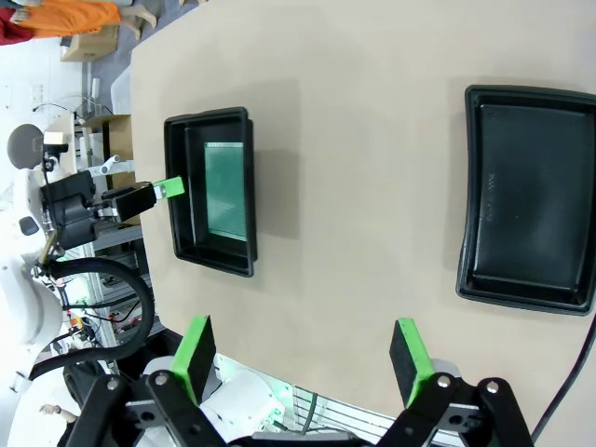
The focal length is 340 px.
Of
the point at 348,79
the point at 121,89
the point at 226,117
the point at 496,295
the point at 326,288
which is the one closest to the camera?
the point at 496,295

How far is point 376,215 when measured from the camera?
13.65 inches

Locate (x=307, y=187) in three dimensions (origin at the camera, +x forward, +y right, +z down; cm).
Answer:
(38.9, 1.1, -5.3)

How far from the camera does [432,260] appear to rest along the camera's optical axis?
1.053 ft

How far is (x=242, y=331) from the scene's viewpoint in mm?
519

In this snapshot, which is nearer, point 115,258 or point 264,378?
point 264,378

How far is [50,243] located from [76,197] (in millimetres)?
63

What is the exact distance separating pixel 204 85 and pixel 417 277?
393 millimetres

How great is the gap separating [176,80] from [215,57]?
0.100 metres

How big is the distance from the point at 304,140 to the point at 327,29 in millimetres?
134

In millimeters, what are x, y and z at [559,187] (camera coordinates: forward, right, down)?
(232, 235, -40)

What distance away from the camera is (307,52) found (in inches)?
13.63

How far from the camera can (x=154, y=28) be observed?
1.780 meters

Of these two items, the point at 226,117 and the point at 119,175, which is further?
the point at 119,175

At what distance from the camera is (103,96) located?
2397 mm

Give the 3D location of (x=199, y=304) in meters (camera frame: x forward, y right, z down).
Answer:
(0.571, -0.176, 0.129)

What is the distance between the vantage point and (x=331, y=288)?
1.315 ft

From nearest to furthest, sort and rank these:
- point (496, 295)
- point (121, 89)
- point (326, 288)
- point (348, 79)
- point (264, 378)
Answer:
point (496, 295), point (348, 79), point (326, 288), point (264, 378), point (121, 89)

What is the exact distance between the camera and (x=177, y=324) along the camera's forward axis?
2.094ft

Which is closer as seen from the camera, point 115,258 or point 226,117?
point 226,117

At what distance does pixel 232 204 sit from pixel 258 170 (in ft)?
0.189

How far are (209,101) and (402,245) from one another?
335 millimetres

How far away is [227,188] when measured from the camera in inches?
15.85
